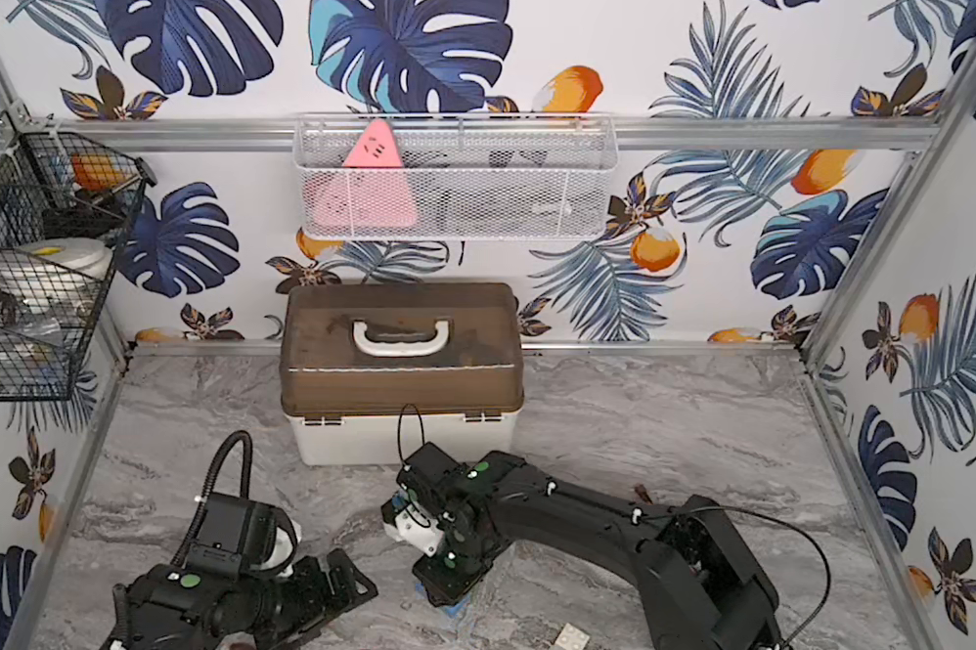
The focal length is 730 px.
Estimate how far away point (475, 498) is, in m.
0.71
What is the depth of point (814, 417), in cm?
117.1
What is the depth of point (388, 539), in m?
0.92
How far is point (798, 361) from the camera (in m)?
1.26
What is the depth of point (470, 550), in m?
0.81
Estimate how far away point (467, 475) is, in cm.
73.4
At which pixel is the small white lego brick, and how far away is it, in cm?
(571, 638), 90.4 cm
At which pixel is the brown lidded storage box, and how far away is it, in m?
(353, 389), 0.972 m
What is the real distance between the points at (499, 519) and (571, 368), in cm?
58.4
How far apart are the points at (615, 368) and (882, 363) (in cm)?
39.0
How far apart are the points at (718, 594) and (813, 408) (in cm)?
74.1
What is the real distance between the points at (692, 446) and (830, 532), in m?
0.22
